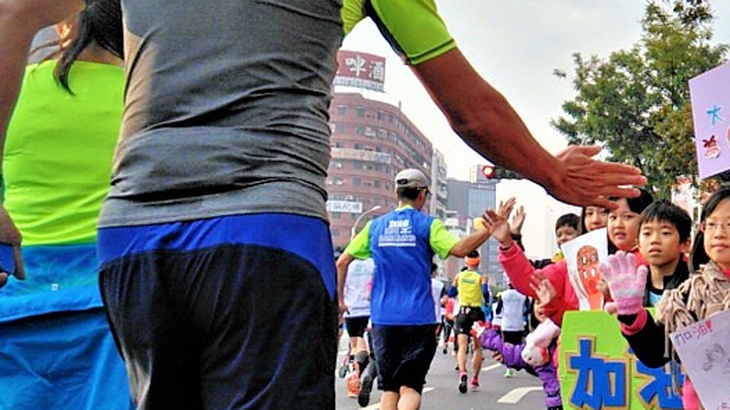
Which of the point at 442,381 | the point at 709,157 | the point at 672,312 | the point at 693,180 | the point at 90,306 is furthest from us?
the point at 693,180

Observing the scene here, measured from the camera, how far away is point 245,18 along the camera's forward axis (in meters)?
1.88

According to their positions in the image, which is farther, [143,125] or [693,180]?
[693,180]

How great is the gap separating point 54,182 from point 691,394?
2.25 m

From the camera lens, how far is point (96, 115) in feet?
9.98

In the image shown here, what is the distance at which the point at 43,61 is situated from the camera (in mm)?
3174

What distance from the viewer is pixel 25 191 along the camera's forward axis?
3.08 metres

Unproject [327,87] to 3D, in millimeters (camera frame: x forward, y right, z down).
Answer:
(1982, -64, -202)

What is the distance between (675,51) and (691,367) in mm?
26440

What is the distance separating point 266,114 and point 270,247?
22cm

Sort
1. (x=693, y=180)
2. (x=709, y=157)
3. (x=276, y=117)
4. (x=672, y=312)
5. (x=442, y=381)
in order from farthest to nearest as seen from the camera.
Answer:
(x=693, y=180) > (x=442, y=381) > (x=709, y=157) > (x=672, y=312) > (x=276, y=117)

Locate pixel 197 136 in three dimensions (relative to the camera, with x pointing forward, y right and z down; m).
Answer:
(1.87, -0.27, -0.11)

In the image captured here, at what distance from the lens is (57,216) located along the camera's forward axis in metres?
3.05

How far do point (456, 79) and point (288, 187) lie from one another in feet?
1.24

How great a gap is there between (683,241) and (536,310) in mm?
1037

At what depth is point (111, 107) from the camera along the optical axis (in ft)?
10.0

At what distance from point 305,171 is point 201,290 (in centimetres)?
26

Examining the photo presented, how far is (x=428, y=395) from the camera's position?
13.4m

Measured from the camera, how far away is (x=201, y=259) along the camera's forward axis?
1.82 m

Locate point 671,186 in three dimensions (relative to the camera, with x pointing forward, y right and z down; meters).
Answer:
(25.59, 6.97, -0.42)

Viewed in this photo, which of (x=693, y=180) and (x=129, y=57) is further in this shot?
(x=693, y=180)

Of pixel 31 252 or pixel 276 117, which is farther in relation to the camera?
pixel 31 252

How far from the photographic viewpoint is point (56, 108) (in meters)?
3.03
